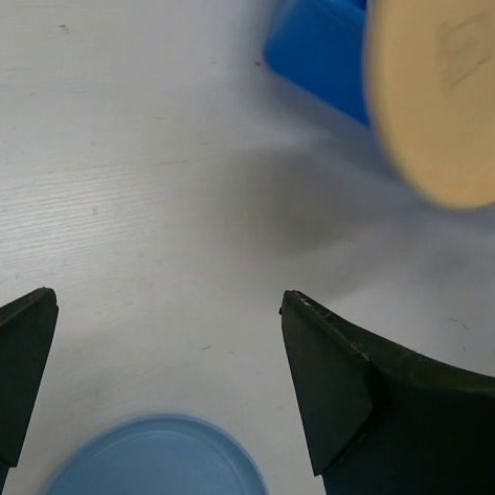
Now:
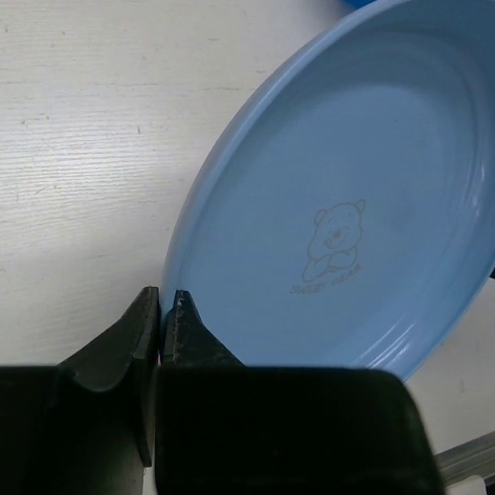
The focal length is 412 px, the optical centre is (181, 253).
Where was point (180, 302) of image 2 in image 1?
on the gripper
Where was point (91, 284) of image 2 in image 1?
[60, 367]
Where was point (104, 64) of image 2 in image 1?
[55, 153]
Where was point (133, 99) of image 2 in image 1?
[86, 183]
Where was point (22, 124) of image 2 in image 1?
out of view
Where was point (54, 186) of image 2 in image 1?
[16, 276]
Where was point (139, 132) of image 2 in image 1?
[95, 213]
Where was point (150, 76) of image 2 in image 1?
[100, 160]
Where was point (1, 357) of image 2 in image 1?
out of view
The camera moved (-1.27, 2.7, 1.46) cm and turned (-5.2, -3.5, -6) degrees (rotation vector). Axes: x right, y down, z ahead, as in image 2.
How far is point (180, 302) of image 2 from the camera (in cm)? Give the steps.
In image 1: it moves with the camera, so can't triangulate
Depth by eye: about 12.5 cm
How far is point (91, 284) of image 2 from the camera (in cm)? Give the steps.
In image 1: (60, 367)
Lens distortion: small
With the camera's turn undone = (60, 367) rotated by (5.2, 3.5, 6) degrees = (80, 315)
Shift in y = 315 - 284 = 31 px
Pixels from centre = 315 - 253 = 62 px
Depth = (focal length * move down - pixels from centre * move ahead) / shift = (412 * 2.7 - 62 * 1.46) / 31 = (1112.4 - 90.52) / 31 = 1021.88 / 31 = 33.0 cm
